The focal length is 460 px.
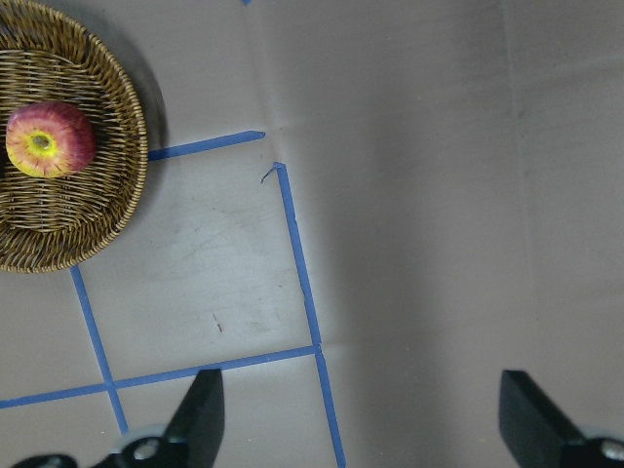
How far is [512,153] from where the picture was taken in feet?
1.478

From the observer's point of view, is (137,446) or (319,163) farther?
(319,163)

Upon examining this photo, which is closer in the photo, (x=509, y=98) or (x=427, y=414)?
(x=509, y=98)

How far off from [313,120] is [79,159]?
8.47 inches

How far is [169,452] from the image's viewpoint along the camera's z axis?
10.1 cm

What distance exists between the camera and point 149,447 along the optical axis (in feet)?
0.330

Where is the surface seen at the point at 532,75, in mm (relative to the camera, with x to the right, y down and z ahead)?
(202, -151, 433)

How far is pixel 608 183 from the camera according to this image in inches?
18.01

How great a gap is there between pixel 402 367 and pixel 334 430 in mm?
108

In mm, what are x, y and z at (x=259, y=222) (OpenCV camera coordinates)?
(-62, -11, 467)

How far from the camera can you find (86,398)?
51.4cm

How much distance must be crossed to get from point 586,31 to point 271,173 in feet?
1.070

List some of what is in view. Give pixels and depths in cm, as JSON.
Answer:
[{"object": "apple", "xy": [49, 139], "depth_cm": 38.9}]

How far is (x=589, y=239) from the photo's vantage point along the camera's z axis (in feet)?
1.543

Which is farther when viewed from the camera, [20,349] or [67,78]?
[20,349]

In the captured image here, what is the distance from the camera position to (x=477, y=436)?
0.520m

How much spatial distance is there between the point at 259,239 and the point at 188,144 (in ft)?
0.385

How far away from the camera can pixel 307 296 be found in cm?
48.4
